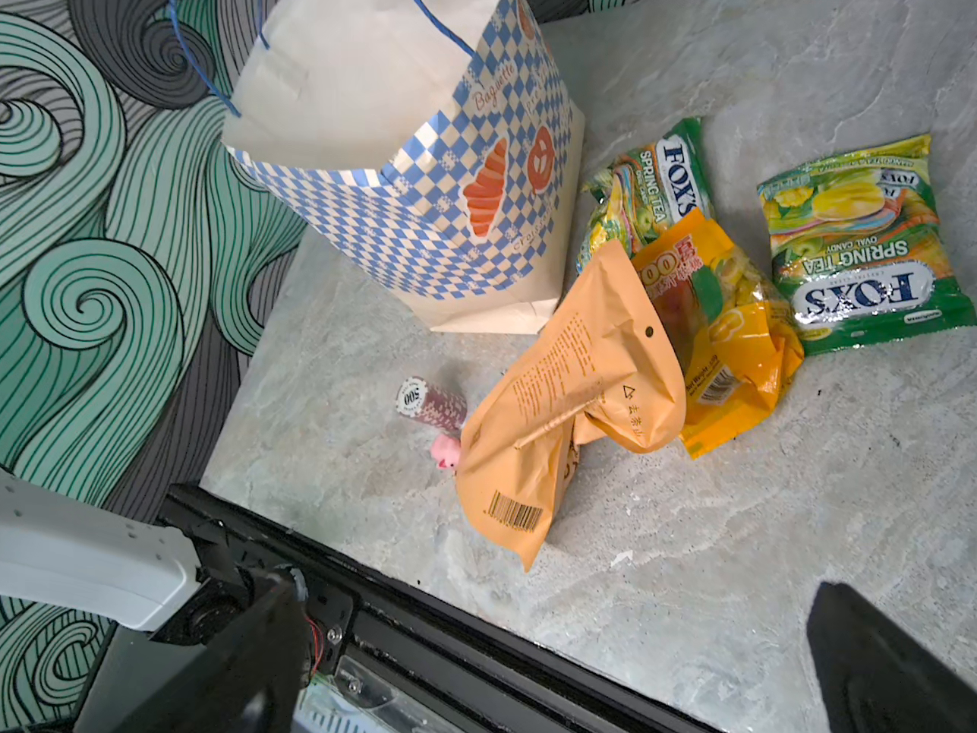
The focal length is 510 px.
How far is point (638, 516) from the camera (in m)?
0.445
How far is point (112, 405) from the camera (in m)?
0.677
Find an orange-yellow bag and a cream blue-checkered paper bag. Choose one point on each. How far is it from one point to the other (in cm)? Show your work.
Orange-yellow bag: at (725, 313), depth ≈ 40.8 cm
Cream blue-checkered paper bag: at (446, 215), depth ≈ 39.6 cm
Offset in the image plane ≈ 23.0 cm
Depth offset = 40.8 - 39.6 = 1.2 cm
Straight-line distance = √(offset in the image plane² + depth offset²) = √(23.0² + 1.2²) = 23.0 cm
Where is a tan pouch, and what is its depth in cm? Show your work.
Pixel: (593, 382)
Edge pixels: (488, 538), (657, 316)
Size in pixels = √((657 - 488)² + (538 - 316)²) = 279 px
Real size ≈ 23.0 cm
Distance from the camera = focal length × real size / size in pixels = 510 × 23.0 / 279 = 42.0 cm
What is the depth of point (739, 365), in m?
0.411
